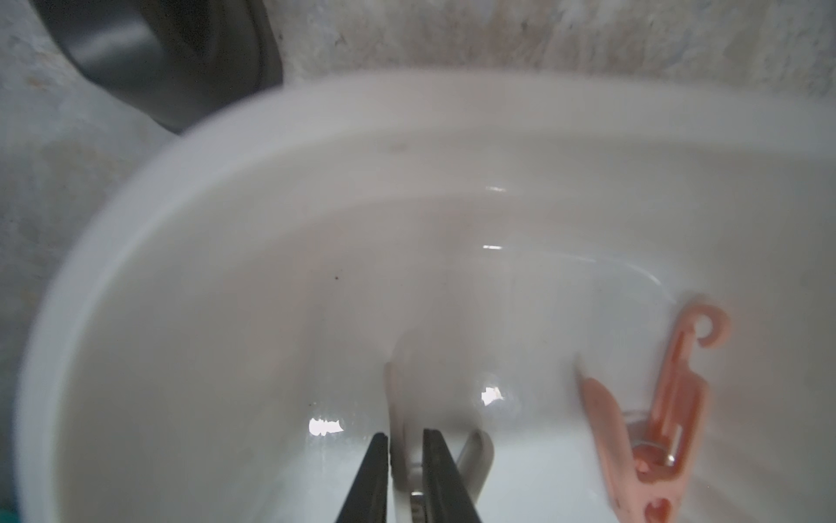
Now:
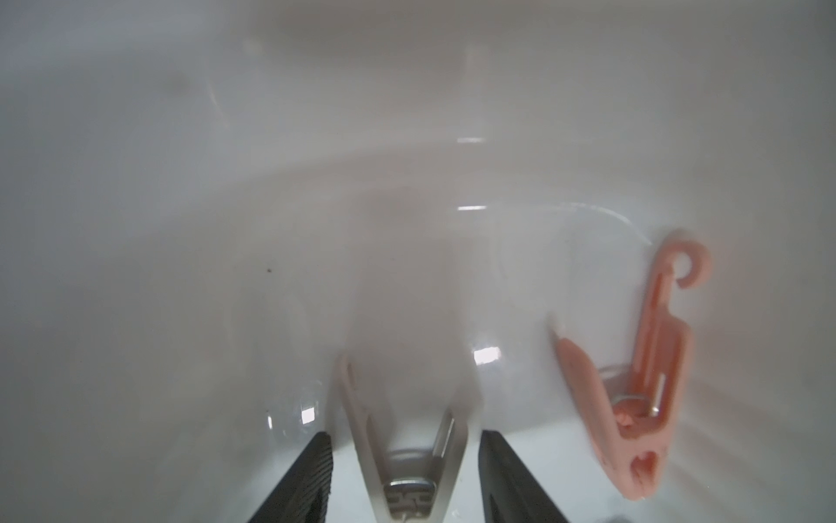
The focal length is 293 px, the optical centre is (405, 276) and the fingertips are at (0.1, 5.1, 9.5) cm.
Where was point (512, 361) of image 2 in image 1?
[535, 395]
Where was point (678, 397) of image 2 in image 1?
[694, 449]
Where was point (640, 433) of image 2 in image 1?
[656, 479]
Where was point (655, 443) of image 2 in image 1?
[669, 491]
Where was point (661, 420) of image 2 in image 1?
[676, 470]
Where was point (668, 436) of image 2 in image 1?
[682, 485]
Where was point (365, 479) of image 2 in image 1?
[395, 483]
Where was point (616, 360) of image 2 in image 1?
[636, 406]
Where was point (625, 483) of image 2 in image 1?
out of view
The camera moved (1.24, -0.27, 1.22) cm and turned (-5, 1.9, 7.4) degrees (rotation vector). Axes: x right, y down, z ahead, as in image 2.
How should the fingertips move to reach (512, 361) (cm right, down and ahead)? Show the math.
Same point in image 1: (535, 395)
Lens distortion: small
Corrected for the turn = (535, 395) rotated by (5, -1.9, -7.4) degrees = (532, 349)
Parallax in x = 532 − 512 = 20 px
Pixels from centre = 532 − 405 = 127 px
Depth = (focal length × move right − pixels from centre × move ahead) / parallax = (293 × 1.24 − 127 × 1.22) / 20 = (363.32 − 154.94) / 20 = 208.38 / 20 = 10.4 cm
Right of the camera ≈ 3.8 cm
Down from the camera ≈ 2.8 cm
From the fingertips = (right, down, depth) − fingertips = (3.8, 2.8, 10.4) − (0.1, 5.1, 9.5) = (3.7, -2.3, 0.9) cm
Would the fingertips close on that exact spot? no
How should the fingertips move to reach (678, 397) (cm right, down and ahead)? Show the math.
Same point in image 1: (694, 449)
Lens distortion: small, but non-square pixels can throw off triangulation
Depth ≈ 8.7 cm
Right of the camera ≈ 8.2 cm
Down from the camera ≈ 3.4 cm
From the fingertips = (right, down, depth) − fingertips = (8.2, 3.4, 8.7) − (0.1, 5.1, 9.5) = (8.1, -1.7, -0.8) cm
Would the fingertips close on that exact spot? no
